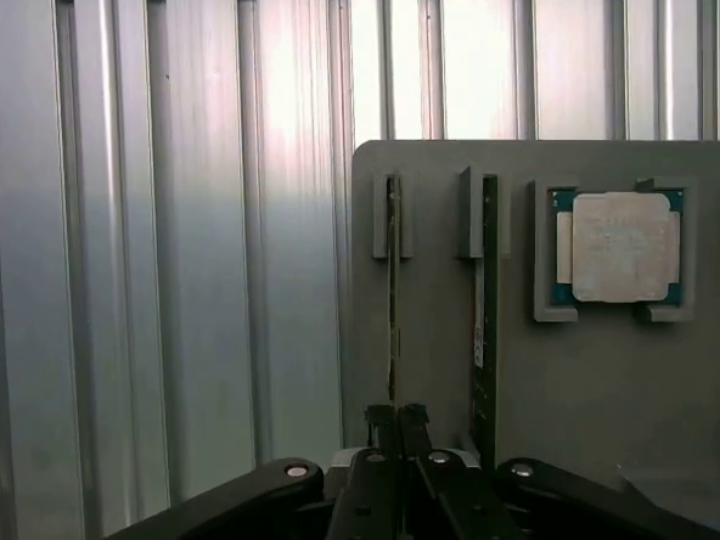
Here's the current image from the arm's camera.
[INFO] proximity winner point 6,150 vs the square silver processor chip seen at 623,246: square silver processor chip seen at 623,246
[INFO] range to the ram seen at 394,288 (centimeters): 19
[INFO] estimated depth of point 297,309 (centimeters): 21
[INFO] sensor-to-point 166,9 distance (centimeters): 21
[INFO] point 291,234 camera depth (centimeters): 21
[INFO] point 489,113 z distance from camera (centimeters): 21
